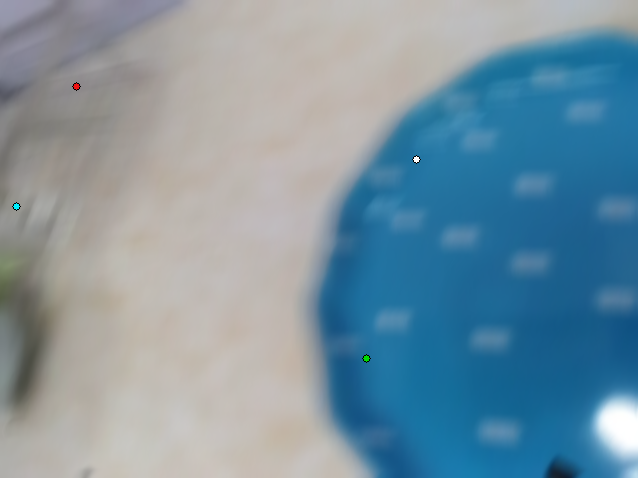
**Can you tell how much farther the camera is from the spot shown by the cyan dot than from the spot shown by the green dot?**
0.370m

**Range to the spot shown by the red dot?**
0.602m

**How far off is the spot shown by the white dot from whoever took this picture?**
0.231m

